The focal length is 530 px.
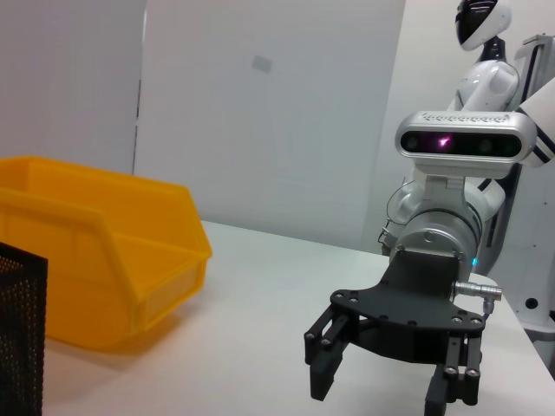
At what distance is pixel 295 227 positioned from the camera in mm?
892

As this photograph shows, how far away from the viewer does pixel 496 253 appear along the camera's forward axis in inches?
79.40

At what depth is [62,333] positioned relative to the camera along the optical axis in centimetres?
43.6

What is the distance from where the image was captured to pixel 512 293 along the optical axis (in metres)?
1.981

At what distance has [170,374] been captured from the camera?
418mm

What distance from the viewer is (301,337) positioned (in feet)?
1.686

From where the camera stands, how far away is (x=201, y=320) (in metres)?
0.518

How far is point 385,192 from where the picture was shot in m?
2.504

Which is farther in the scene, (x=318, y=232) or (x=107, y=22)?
(x=318, y=232)

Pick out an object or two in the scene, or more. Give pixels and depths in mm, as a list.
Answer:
- plain pale wall (261, 105): 861 mm

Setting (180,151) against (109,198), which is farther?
(180,151)

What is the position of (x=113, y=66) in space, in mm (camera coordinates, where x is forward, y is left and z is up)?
(794, 237, 215)

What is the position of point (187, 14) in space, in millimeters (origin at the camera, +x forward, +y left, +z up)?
(851, 135, 314)

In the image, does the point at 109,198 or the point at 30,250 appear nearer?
the point at 30,250

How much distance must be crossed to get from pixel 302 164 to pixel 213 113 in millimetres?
170

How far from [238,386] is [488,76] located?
1.757 meters

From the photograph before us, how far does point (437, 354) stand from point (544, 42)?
6.491 ft

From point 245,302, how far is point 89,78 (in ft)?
1.298
